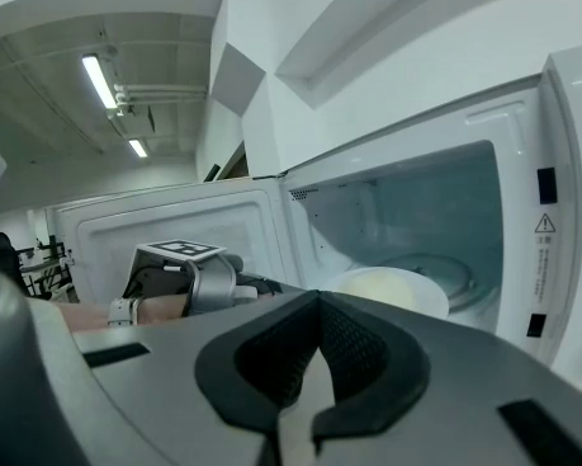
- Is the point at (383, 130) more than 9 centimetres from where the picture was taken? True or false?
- true
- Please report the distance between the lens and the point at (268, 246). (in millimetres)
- I'd say 322 millimetres.
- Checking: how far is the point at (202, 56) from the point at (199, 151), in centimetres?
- The distance is about 201.7 centimetres.
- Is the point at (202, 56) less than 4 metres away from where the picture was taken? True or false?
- true
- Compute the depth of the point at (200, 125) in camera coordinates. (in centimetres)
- Estimated at 318.5 centimetres.
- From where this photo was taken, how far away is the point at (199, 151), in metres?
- Around 3.695 metres.
